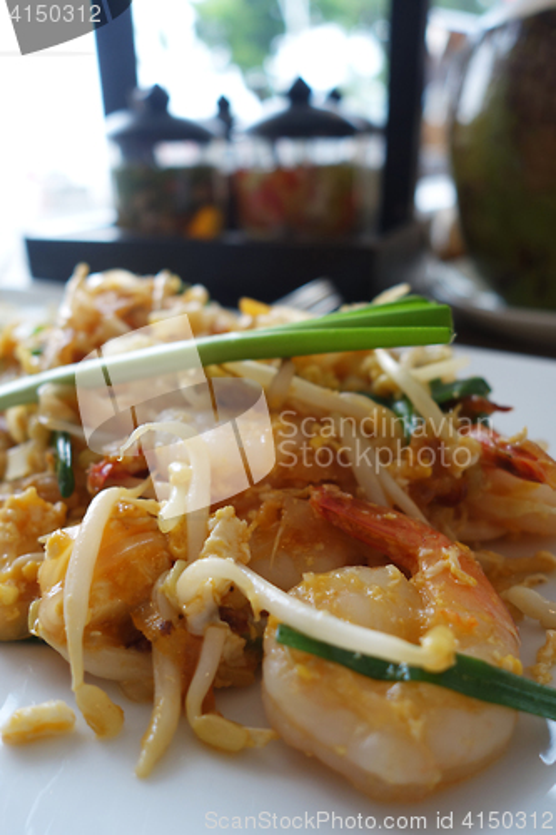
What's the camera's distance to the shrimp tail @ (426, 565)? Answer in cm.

Roughly 17.0 cm.

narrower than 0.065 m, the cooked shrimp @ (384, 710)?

Yes.

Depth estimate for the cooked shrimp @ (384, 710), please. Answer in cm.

Roughly 15.0 cm.

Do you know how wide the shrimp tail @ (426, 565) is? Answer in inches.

Roughly 0.4 in.

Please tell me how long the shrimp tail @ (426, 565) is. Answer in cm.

Roughly 4.9 cm.

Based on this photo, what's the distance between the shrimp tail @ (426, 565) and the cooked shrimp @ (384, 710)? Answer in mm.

Roughly 32 mm.

